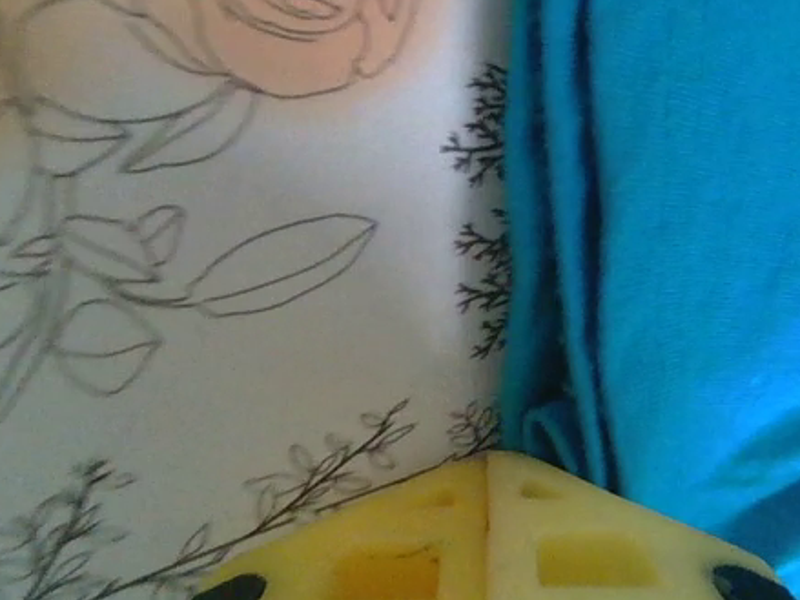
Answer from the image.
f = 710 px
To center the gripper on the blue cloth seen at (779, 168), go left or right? Right
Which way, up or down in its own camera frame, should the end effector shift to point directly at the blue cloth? Up
